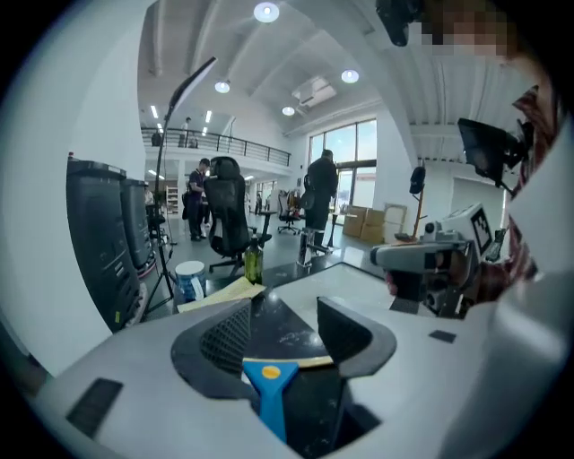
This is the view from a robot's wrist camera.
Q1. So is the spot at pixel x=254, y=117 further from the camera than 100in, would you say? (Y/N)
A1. Y

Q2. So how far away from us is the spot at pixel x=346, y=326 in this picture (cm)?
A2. 6.3cm

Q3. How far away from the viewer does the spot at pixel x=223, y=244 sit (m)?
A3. 1.107m

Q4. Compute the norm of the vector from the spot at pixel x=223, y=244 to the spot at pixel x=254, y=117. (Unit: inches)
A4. 261.5in

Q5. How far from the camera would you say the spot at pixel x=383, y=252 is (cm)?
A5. 13.5cm

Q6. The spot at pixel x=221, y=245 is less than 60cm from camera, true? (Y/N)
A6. N

